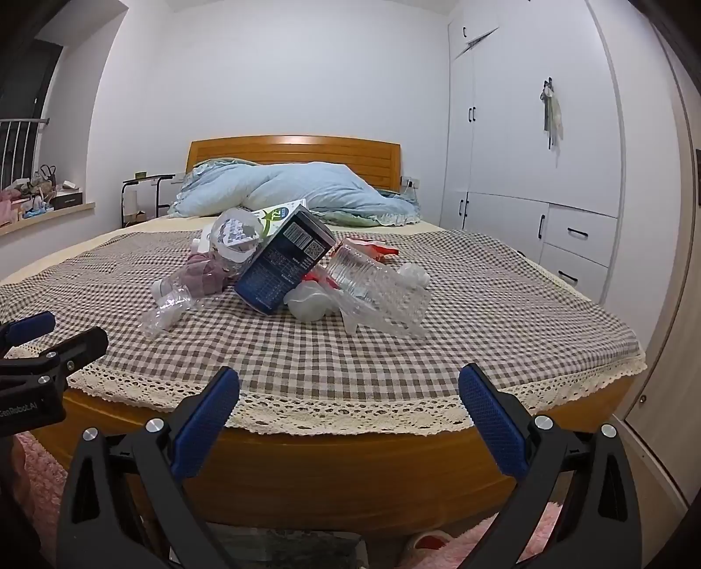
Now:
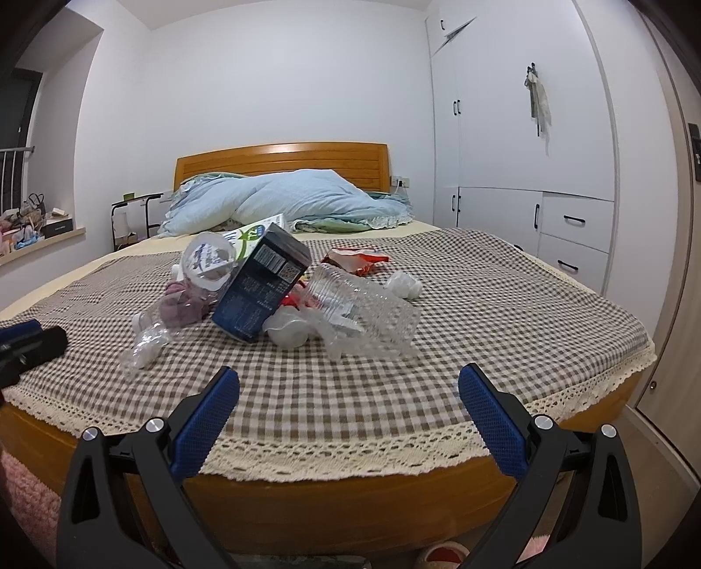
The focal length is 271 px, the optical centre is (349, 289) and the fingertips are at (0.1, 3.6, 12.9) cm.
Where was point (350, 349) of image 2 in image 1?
[366, 324]
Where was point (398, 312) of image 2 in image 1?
[408, 299]
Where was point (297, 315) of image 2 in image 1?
[319, 289]
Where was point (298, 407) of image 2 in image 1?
[318, 369]
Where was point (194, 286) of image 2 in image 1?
[219, 256]
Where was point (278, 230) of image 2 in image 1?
[306, 211]
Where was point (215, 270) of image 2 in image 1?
[238, 245]
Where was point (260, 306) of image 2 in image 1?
[283, 280]
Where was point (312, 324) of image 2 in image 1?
[332, 298]
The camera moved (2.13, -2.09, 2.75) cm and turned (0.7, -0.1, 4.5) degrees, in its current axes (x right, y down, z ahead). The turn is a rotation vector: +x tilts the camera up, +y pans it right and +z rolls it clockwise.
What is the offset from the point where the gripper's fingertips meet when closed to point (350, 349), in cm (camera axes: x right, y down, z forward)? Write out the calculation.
Same point in image 1: (366, 324)
Lens distortion: small
Corrected for the turn = (366, 324) rotated by (-0.7, 0.1, -4.5) degrees = (369, 326)
Disparity in y = 326 − 349 = -23 px
Pixels from centre = 326 − 289 = 37 px
Depth = (focal length × move down − pixels from centre × move ahead) / disparity = (271 × (-2.09) − 37 × 2.75) / (-23) = (-566.39 − 101.75) / (-23) = -668.14 / (-23) = 29.0 cm
Right of the camera = (x − centre x) × depth / focal length = (350 − 349) × 29.0 / 271 = 0.1 cm
Down from the camera = (y − centre y) × depth / focal length = (349 − 289) × 29.0 / 271 = 6.4 cm
Offset = (right, down, depth) − fingertips = (0.1, 6.4, 29.0) − (0.1, 3.6, 12.9) = (0.0, 2.8, 16.1) cm
Would closing now pinch that exact spot? no
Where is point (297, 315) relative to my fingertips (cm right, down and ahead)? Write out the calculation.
Same point in image 1: (319, 289)
Lens distortion: small
Corrected for the turn = (319, 289) rotated by (-0.7, 0.1, -4.5) degrees = (320, 295)
Disparity in x = 320 − 297 = 23 px
Pixels from centre = 320 − 349 = -29 px
Depth = (focal length × move right − pixels from centre × move ahead) / disparity = (271 × 2.13 − (-29) × 2.75) / 23 = (577.23 − (-79.75)) / 23 = 656.98 / 23 = 28.6 cm
Right of the camera = (x − centre x) × depth / focal length = (297 − 349) × 28.6 / 271 = -5.5 cm
Down from the camera = (y − centre y) × depth / focal length = (315 − 289) × 28.6 / 271 = 2.7 cm
Offset = (right, down, depth) − fingertips = (-5.5, 2.7, 28.6) − (0.1, 3.6, 12.9) = (-5.6, -0.9, 15.7) cm
Would closing now pinch that exact spot? no
